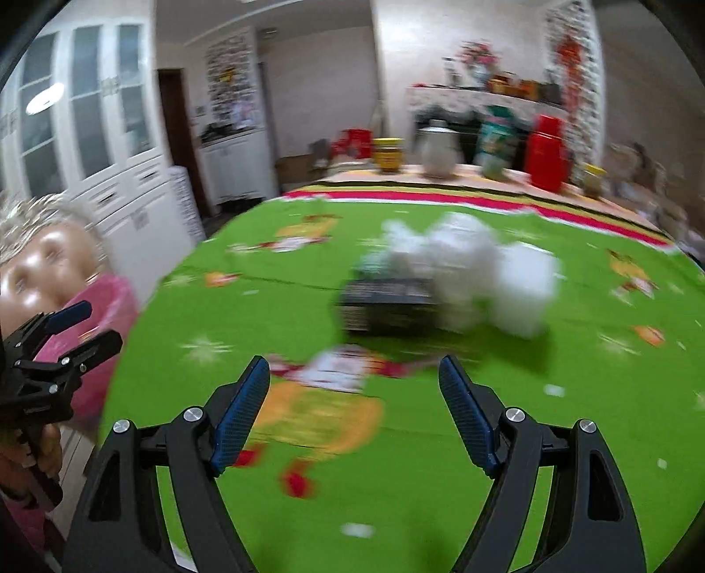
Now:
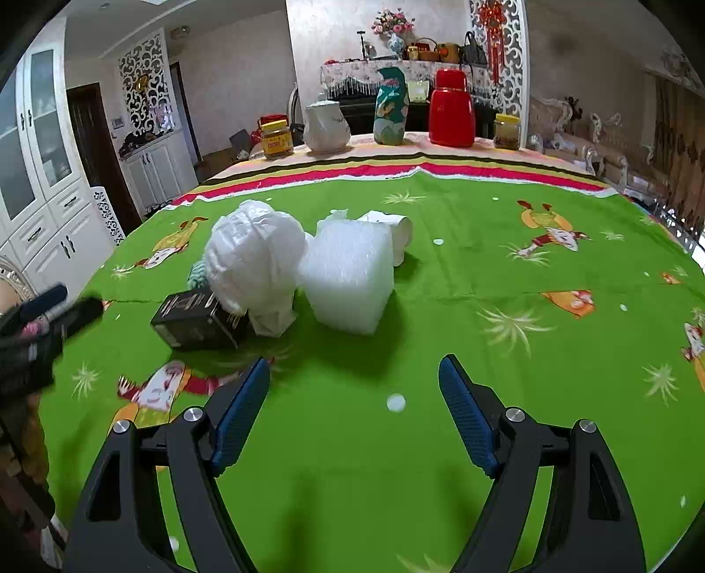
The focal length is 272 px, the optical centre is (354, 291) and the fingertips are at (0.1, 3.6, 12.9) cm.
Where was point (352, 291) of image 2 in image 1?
[529, 303]
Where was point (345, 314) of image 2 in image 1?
[517, 321]
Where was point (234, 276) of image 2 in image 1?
[467, 274]
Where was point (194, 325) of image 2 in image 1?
[404, 311]
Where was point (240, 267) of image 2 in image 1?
[473, 268]
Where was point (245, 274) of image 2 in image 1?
[473, 274]
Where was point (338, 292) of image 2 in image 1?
[519, 302]
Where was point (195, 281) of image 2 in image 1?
[367, 273]
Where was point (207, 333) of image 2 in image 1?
[414, 320]
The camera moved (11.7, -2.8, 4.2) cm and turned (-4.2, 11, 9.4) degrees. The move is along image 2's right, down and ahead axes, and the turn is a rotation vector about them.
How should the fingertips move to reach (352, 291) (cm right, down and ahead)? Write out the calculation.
Same point in image 1: (529, 303)
Lens distortion: too large to triangulate
Depth: about 17.8 cm
Right of the camera = (x - centre x) * depth / focal length = (352 - 354) * 17.8 / 272 = -0.1 cm
Down from the camera = (y - centre y) * depth / focal length = (291 - 291) * 17.8 / 272 = 0.0 cm
From the fingertips = (right, down, depth) - fingertips = (-0.1, 0.0, 17.8) - (0.1, 3.6, 12.9) = (-0.2, -3.6, 4.9) cm
Would the fingertips close on that exact spot? no
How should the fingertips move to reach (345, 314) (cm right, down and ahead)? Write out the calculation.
Same point in image 1: (517, 321)
Lens distortion: too large to triangulate
Depth: about 19.4 cm
Right of the camera = (x - centre x) * depth / focal length = (345 - 354) * 19.4 / 272 = -0.6 cm
Down from the camera = (y - centre y) * depth / focal length = (314 - 291) * 19.4 / 272 = 1.6 cm
From the fingertips = (right, down, depth) - fingertips = (-0.6, 1.6, 19.4) - (0.1, 3.6, 12.9) = (-0.7, -2.0, 6.5) cm
Would the fingertips close on that exact spot? no
